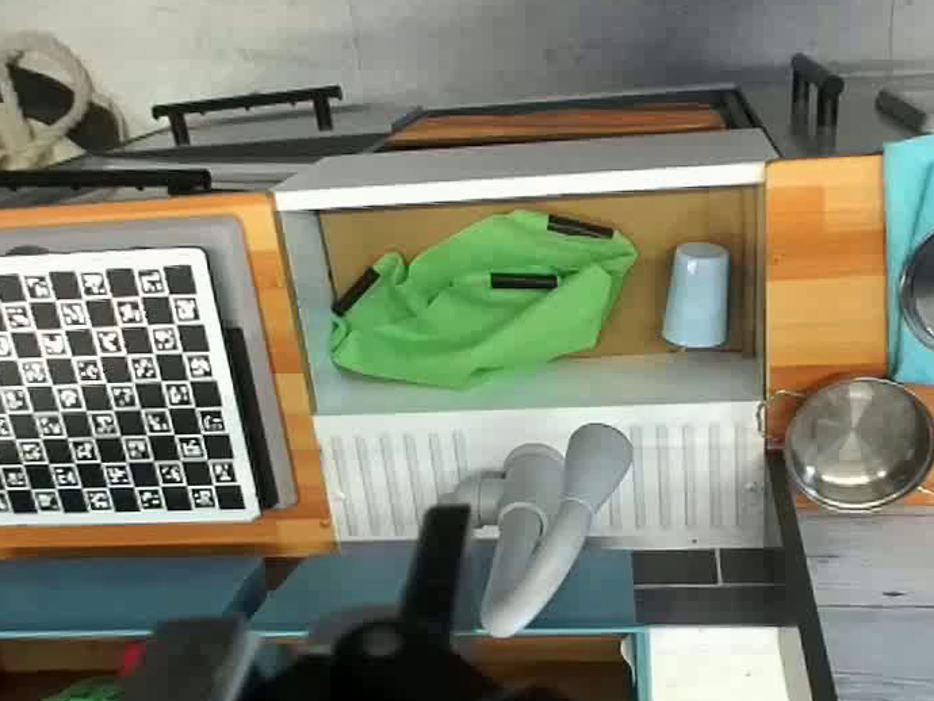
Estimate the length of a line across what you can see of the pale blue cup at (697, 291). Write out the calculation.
True size ~ 7.8 cm
Endpoints: (696, 350), (698, 243)
Size in pixels = sqrt((698 - 696)**2 + (350 - 243)**2) = 107 px
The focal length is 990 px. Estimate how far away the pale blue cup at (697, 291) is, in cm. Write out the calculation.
Depth = focal length * true size / size in pixels = 990 * 7.8 / 107 = 72.2 cm
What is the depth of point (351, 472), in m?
0.754
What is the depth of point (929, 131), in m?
0.674
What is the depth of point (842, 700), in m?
0.536
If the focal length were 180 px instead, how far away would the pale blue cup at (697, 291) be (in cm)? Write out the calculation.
Depth = focal length * true size / size in pixels = 180 * 7.8 / 107 = 13.1 cm
